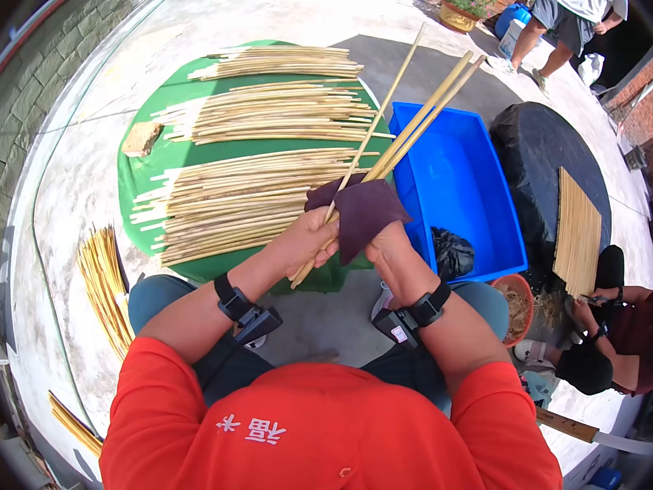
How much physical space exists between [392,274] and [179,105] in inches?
31.97

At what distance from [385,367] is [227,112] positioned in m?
0.74

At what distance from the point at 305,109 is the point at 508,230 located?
2.559 feet

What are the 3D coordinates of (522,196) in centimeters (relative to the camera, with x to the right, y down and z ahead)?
(69.5, -17.0, 68.0)

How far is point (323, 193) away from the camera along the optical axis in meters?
0.36

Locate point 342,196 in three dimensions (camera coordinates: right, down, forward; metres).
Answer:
(0.022, -0.064, 0.328)

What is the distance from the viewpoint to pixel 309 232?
32.7 centimetres

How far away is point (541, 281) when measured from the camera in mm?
798

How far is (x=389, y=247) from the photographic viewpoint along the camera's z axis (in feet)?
1.01

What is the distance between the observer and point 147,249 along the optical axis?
0.54m

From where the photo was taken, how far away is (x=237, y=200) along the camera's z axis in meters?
0.56

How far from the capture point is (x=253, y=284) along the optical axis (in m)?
0.30

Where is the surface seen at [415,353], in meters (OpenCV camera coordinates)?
(0.133, 0.164, 0.338)

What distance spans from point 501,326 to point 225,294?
1.348ft

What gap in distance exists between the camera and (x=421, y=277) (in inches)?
11.88

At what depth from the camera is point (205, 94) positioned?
655 millimetres

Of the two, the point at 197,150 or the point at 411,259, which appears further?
the point at 197,150

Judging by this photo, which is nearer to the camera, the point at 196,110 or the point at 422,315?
the point at 422,315

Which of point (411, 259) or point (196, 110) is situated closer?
point (411, 259)

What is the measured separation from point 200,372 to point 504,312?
0.48m

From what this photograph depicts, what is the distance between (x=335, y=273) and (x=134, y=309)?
531 mm
